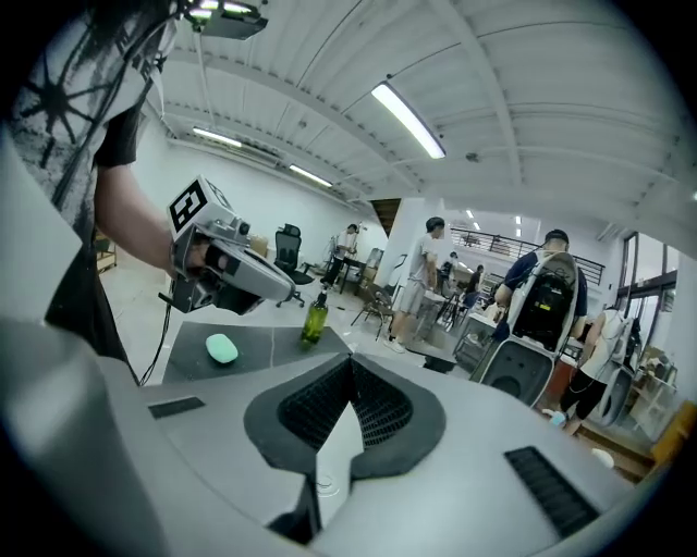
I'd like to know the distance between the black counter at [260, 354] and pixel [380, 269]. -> 3.74 m
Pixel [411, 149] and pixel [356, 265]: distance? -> 2.65 m
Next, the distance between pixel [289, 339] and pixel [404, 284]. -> 2.70 m
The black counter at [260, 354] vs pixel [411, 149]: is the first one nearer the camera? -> yes
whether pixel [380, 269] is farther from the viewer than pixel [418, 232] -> yes
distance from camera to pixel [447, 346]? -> 2.30 m
